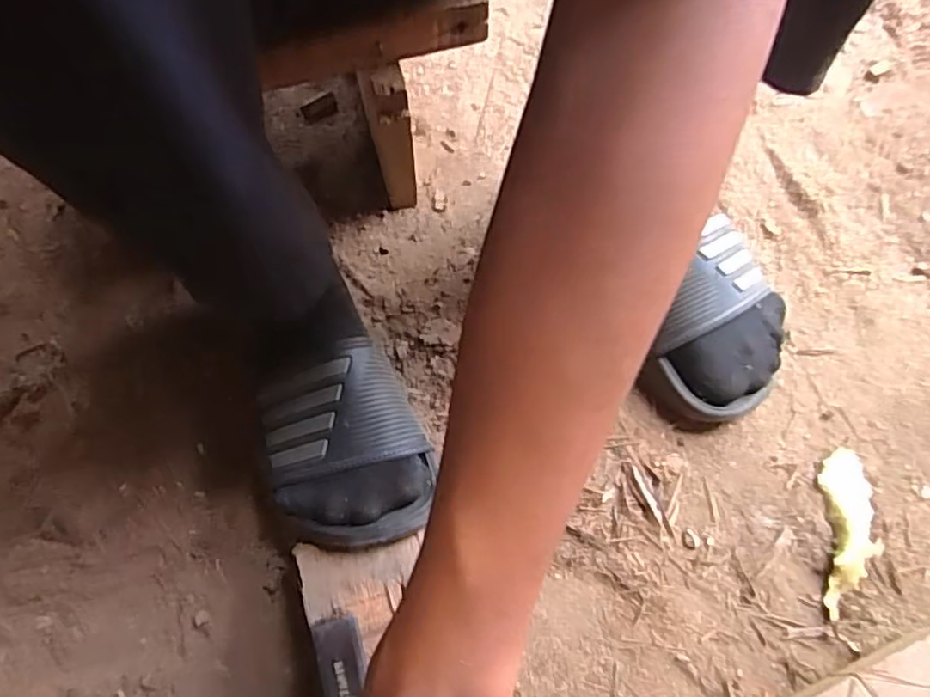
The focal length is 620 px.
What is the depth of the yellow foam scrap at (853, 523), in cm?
41.1
